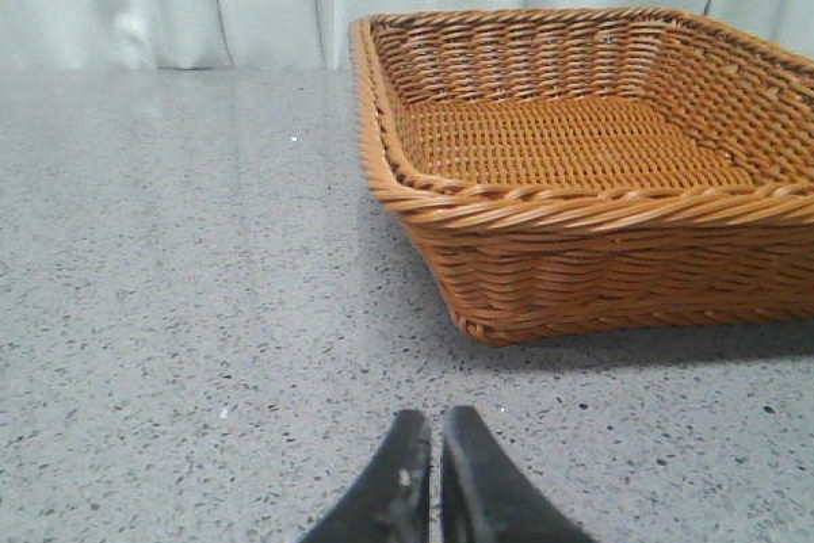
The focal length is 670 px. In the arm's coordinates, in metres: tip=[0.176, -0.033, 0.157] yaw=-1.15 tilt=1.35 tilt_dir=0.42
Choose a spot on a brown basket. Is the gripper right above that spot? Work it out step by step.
Brown basket: at (596, 217)
Spot straight below the gripper: below the image
Gap right in the image ≈ 0.046 m
Gap up in the image ≈ 0.087 m
Image right, in the arm's axes = (cos(yaw), sin(yaw)) = (cos(-1.15), sin(-1.15)) = (0.408, -0.913)
Image up, in the arm's axes = (-sin(yaw), cos(yaw)) = (0.913, 0.408)
Move = gap right × image right + gap up × image up = 0.046 × (0.408, -0.913) + 0.087 × (0.913, 0.408) = (0.098, -0.007) m
New position = tip + move = (0.176, -0.033) + (0.098, -0.007) = (0.274, -0.040) m
Distance to move = √(0.098² + (-0.007)²) = 0.098 m
Lined up (within 0.02 m)? 0.098 ≥ 0.02, so no
